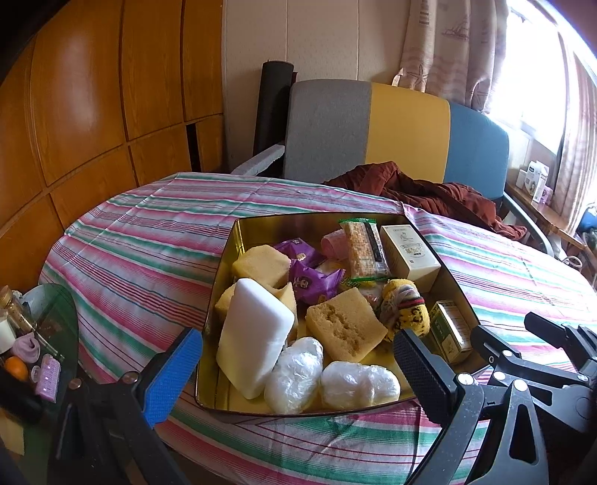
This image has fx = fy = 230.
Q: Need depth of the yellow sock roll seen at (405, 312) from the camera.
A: Approx. 20 centimeters.
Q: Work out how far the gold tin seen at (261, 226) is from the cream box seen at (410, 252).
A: Approx. 22 centimeters.
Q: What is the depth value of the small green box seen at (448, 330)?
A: Approx. 20 centimeters.
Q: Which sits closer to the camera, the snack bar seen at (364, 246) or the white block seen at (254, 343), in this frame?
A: The white block.
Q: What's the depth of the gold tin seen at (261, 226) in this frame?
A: Approx. 35 centimeters.
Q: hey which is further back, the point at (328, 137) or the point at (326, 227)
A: The point at (328, 137).
